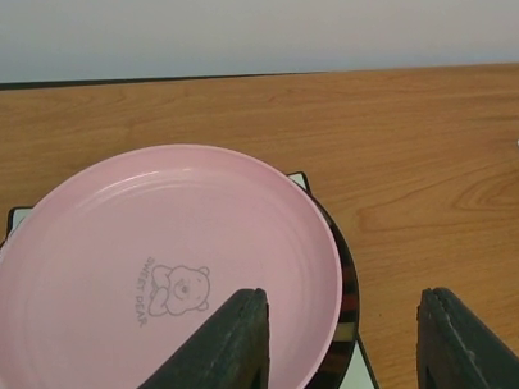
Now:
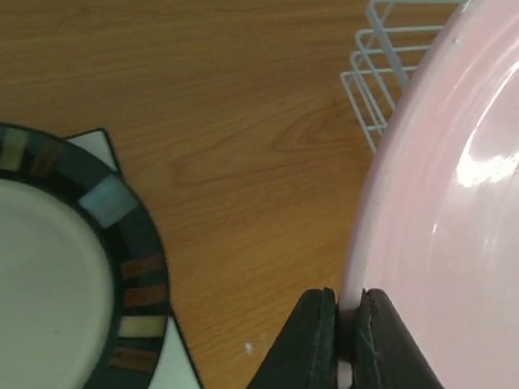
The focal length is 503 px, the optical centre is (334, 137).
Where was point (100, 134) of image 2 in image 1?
[301, 176]
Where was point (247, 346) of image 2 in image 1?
out of view
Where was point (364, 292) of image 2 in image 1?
on the gripper
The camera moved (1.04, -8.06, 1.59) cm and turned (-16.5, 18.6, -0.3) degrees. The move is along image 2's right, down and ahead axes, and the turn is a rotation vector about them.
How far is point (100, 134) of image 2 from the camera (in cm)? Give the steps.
In image 1: (301, 176)
Lens distortion: small
Corrected for the turn = (301, 176) rotated by (16.5, -18.6, 0.3) degrees = (124, 25)
Shift in y = 25 − 134 = -109 px
Pixels from centre = 25 − 137 = -112 px
Depth = (focal length × move down − pixels from centre × move ahead) ÷ shift = (503 × (-8.06) − (-112) × 1.59) ÷ (-109) = (-4054.18 − (-178.08)) ÷ (-109) = -3876.1 ÷ (-109) = 35.6 cm
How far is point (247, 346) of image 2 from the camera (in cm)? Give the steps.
In image 1: out of view, so can't triangulate
Depth by eye ≈ 35.3 cm
